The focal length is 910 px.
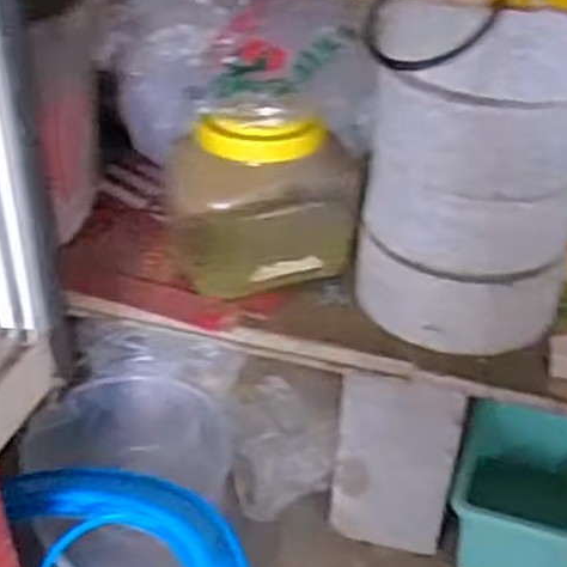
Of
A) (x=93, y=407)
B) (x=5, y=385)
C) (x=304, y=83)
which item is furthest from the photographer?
(x=93, y=407)

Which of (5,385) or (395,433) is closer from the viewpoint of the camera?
(5,385)

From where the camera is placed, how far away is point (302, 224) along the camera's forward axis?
0.86m

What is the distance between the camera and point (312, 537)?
1018 mm

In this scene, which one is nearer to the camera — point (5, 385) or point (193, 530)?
point (5, 385)

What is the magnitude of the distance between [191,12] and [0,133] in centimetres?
38.4

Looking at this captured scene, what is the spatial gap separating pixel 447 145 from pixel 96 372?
53.9cm

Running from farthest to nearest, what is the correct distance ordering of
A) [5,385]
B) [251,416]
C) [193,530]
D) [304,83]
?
[251,416] → [193,530] → [304,83] → [5,385]

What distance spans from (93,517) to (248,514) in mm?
243

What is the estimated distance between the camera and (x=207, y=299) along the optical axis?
863mm

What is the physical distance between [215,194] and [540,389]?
357 millimetres

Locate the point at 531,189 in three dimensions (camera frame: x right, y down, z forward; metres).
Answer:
(0.201, -0.076, 0.746)

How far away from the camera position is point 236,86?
792mm

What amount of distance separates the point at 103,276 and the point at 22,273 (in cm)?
30.2

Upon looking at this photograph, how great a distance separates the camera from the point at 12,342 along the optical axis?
2.127 feet

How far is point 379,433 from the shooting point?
0.96 metres

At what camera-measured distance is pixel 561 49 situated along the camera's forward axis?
663mm

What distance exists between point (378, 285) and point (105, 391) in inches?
16.35

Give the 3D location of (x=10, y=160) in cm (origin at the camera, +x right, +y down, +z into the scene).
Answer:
(-17.9, -8.0, 58.9)

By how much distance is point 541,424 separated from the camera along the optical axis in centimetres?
107.1

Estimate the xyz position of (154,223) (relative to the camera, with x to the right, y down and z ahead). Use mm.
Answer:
(-135, -63, 944)

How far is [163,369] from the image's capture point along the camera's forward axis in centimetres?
112.7

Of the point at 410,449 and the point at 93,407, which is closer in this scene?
the point at 410,449
